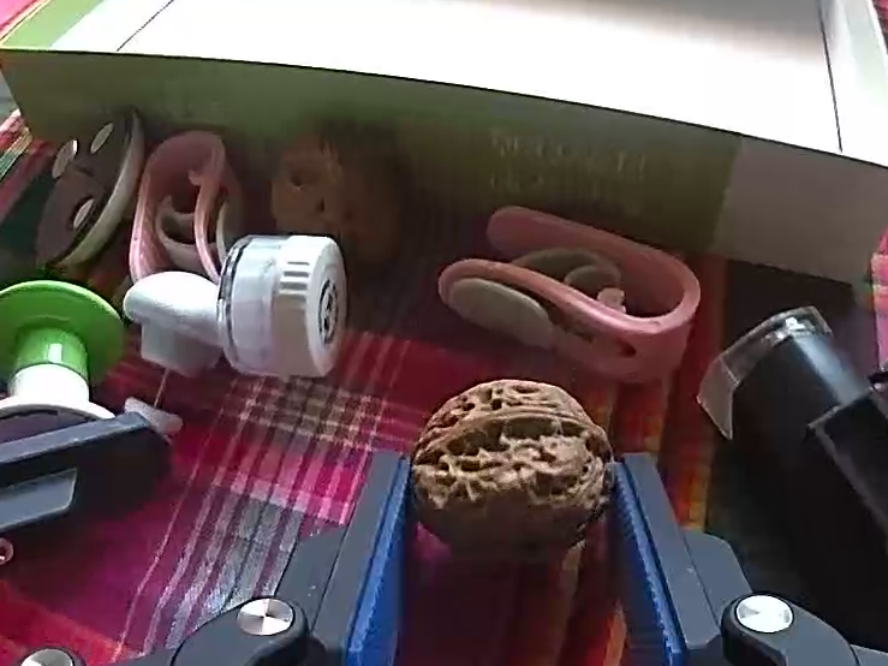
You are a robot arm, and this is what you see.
To push the white ribbed cap at 282,302 off the farther of the photo's left and right edges, which side of it do I poke, right or left?

left

Which direction should the white ribbed cap at 282,302 be nudged, right or left, to bring it sideways toward the walnut in the picture?

right

